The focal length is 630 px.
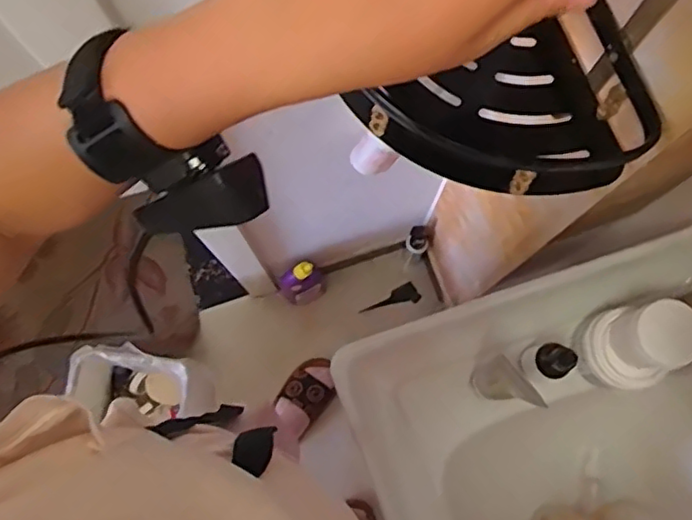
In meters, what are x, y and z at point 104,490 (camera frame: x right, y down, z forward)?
(-0.109, 0.104, 0.285)

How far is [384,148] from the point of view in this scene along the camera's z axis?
2.516 ft

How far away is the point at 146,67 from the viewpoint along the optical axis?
10.36 inches

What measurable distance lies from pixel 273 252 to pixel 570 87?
0.75m

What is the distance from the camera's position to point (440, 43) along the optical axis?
0.24 m

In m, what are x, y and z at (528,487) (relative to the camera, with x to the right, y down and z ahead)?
(0.231, 0.289, 0.801)

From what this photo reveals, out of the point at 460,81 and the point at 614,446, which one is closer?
the point at 460,81

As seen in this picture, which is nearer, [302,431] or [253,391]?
[302,431]

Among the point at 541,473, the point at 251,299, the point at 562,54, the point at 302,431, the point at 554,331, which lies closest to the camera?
the point at 562,54

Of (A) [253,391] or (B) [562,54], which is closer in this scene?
(B) [562,54]

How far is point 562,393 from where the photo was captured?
0.69 metres

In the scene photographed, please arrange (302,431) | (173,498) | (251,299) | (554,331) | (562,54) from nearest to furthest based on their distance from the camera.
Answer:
(173,498), (562,54), (554,331), (302,431), (251,299)

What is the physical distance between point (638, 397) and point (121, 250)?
114.3 centimetres

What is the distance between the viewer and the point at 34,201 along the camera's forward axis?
31.8cm

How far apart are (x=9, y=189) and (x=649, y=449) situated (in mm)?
731

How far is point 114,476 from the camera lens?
0.29 meters

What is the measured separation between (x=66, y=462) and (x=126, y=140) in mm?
149

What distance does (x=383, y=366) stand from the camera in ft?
2.21

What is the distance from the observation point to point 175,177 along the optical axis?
30.8cm

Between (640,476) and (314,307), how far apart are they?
894 mm

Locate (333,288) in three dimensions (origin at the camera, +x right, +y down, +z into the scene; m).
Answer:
(-0.030, 0.069, 1.521)

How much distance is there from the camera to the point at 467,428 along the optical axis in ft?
2.26

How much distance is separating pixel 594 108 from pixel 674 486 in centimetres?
45.3
